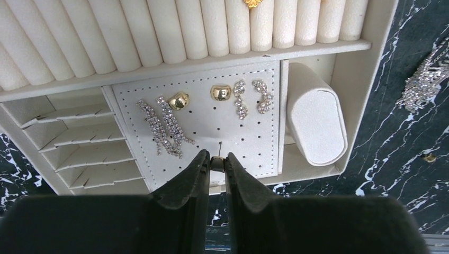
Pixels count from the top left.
(1) After a left-right flip of the image, is the jewelry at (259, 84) to the right or left of the gold stud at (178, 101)? Answer in JSON.
Solution: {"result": "left"}
(2) A tool is carried from the gold stud straight over to the jewelry. Does it head left or right in the picture? Answer in JSON.
Solution: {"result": "right"}
